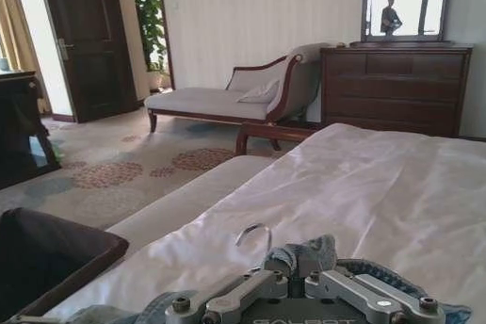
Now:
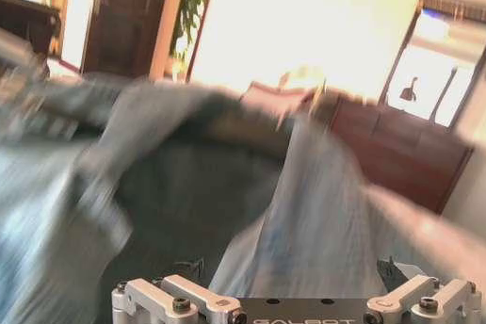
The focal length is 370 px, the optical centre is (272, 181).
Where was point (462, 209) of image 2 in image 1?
[478, 115]
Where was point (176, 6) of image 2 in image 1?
[136, 21]
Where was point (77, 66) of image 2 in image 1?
[70, 114]
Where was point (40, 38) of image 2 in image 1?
[28, 105]
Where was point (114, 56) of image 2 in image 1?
[99, 93]
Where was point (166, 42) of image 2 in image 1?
[140, 60]
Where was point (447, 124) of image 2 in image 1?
[437, 32]
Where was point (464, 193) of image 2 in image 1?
[477, 95]
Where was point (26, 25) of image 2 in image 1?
[12, 100]
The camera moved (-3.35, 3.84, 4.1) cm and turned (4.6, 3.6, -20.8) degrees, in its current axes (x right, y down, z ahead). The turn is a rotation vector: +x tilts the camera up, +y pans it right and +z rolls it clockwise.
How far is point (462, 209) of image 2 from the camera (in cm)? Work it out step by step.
Same point in image 1: (478, 115)
Lens distortion: small
With the camera's turn undone = (478, 115) rotated by (-4.6, -3.6, 20.8) degrees = (453, 217)
Shift in x = 453 − 462 = -9 px, too small to triangulate
Estimated depth ≈ 318.2 cm
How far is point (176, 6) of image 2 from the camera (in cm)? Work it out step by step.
Same point in image 1: (136, 21)
Lens distortion: small
With the camera's turn undone = (136, 21) rotated by (-4.6, -3.6, 20.8) degrees = (175, 11)
Shift in y = 11 − 6 = 5 px, too small to triangulate
Estimated depth ≈ 471.3 cm
